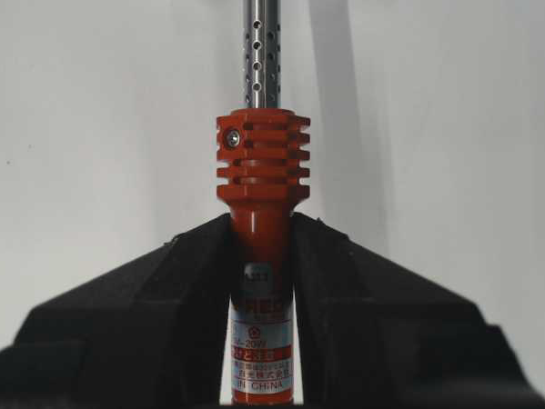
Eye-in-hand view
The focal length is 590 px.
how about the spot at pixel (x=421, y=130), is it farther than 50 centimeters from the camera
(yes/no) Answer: No
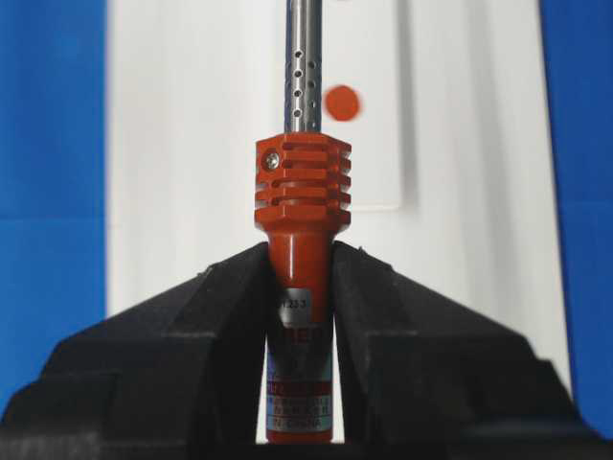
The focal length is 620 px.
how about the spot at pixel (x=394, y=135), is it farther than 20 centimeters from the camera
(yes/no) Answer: Yes
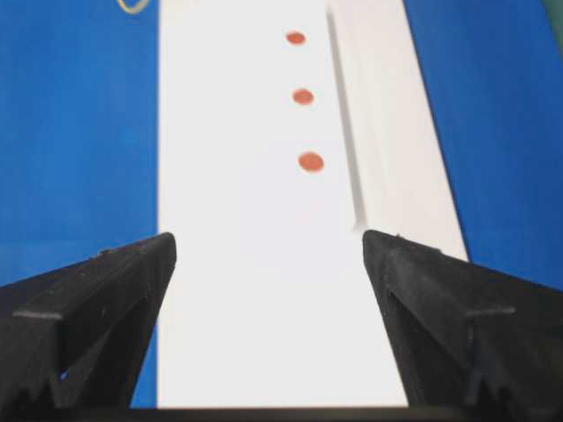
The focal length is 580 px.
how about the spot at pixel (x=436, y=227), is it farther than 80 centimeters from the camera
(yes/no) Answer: No
